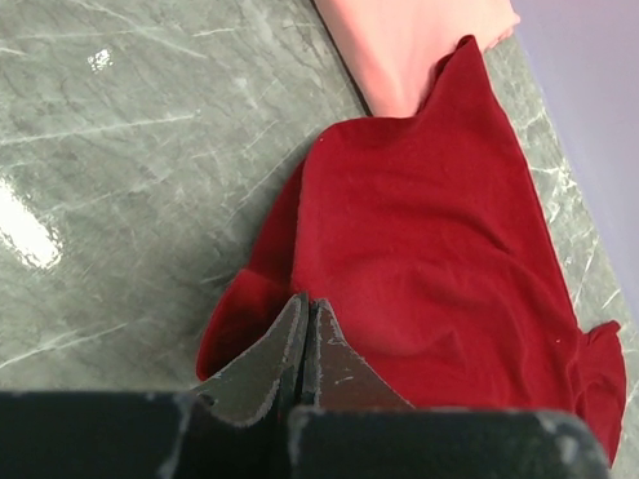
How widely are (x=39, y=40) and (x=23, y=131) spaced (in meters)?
0.049

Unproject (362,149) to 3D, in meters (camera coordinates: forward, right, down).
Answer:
(0.374, 0.032, -0.066)

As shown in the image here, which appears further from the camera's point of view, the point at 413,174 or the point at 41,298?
the point at 413,174

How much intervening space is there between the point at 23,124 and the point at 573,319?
0.528 meters

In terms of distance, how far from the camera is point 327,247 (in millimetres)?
349

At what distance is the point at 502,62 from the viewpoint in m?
0.533

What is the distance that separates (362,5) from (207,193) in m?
0.179

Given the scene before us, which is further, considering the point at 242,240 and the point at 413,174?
the point at 413,174

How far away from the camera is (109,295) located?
0.905 feet

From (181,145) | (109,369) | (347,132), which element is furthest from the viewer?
(347,132)

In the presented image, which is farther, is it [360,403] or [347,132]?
[347,132]

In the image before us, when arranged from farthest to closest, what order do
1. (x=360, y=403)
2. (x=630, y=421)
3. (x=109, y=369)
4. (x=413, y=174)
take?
(x=630, y=421) → (x=413, y=174) → (x=109, y=369) → (x=360, y=403)

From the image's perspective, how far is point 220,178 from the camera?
322 mm

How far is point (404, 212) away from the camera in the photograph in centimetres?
40.2

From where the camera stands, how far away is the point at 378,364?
376mm

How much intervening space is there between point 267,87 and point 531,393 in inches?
15.03

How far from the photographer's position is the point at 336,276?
1.146 ft

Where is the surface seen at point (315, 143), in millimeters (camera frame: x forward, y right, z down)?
(339, -2, -64)

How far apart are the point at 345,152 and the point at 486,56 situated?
0.249 metres

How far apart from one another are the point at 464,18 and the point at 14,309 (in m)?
0.407

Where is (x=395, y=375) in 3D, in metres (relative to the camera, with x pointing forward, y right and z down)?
(0.388, 0.059, 0.105)

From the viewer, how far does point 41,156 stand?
0.261 meters

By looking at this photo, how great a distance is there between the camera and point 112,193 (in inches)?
11.06
